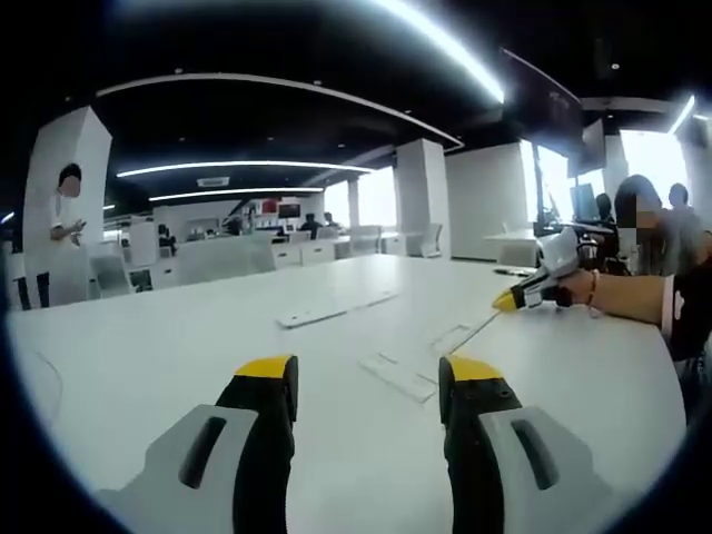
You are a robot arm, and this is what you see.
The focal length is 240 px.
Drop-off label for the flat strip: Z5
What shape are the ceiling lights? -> They are long, thin straight strips.
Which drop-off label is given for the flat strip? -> Z5
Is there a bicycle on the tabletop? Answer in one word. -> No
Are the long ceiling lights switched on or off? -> Switched on
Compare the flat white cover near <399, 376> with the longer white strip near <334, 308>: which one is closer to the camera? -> the flat white cover
